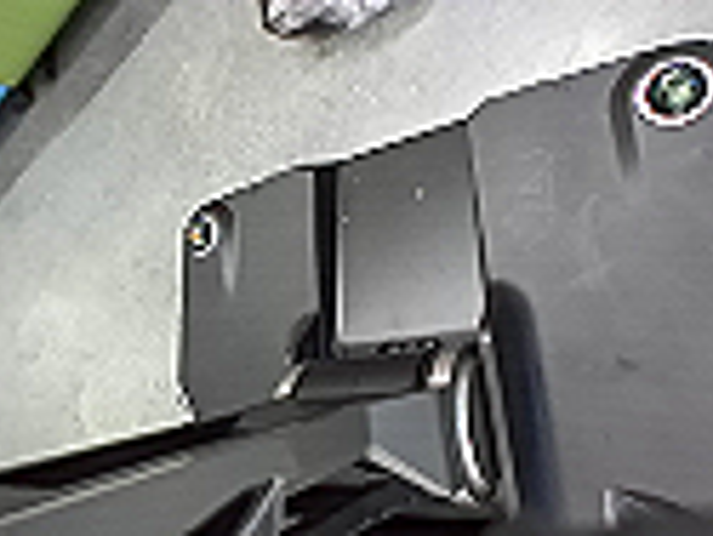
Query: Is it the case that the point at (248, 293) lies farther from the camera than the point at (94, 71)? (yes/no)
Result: no
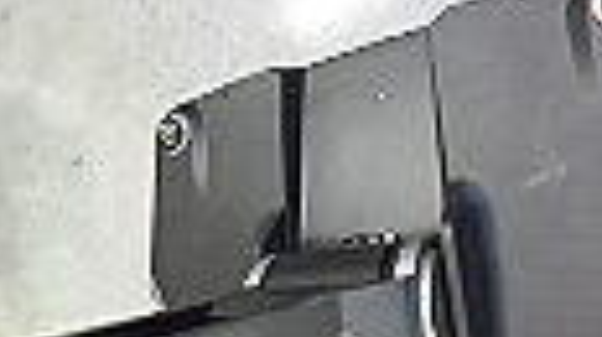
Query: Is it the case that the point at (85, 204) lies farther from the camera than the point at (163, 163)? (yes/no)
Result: yes
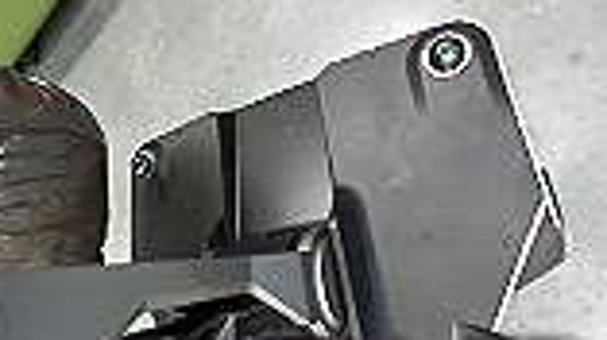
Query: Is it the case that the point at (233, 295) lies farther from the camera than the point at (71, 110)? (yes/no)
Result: no
